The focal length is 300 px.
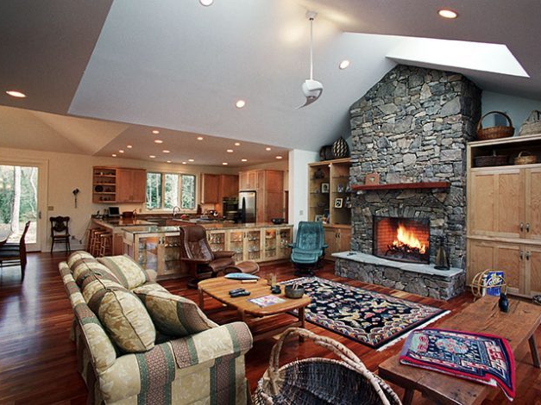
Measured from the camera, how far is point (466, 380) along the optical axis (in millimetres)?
1563

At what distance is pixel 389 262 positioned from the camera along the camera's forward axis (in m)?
5.10

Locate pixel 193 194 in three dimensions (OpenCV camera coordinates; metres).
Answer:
(-2.73, -0.29, 10.82)

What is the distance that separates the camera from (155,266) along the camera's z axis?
543cm

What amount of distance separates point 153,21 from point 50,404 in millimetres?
3607

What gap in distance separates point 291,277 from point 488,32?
448cm

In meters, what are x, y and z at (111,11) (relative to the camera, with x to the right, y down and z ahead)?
(-1.63, -1.96, 3.14)

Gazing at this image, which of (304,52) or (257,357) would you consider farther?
(304,52)

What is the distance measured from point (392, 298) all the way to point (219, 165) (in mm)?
7995

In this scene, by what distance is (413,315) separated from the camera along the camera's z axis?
3671 millimetres

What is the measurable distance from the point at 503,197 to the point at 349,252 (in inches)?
103

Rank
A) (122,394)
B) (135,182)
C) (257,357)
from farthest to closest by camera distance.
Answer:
1. (135,182)
2. (257,357)
3. (122,394)

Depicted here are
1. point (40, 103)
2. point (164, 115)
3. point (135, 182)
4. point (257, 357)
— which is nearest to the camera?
point (257, 357)

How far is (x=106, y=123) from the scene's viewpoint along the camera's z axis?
18.7 feet

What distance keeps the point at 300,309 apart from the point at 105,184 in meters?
8.08

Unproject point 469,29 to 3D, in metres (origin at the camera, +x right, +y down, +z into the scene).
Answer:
(1.67, -1.45, 2.48)

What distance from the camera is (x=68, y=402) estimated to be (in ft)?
7.04

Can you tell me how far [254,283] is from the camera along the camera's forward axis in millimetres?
3516

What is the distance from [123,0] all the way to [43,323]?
11.9 ft

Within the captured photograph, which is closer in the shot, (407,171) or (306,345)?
(306,345)

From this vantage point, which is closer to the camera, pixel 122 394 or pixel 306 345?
pixel 122 394

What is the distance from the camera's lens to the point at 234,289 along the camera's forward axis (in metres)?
3.25

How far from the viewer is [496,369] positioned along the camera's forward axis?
1.59m
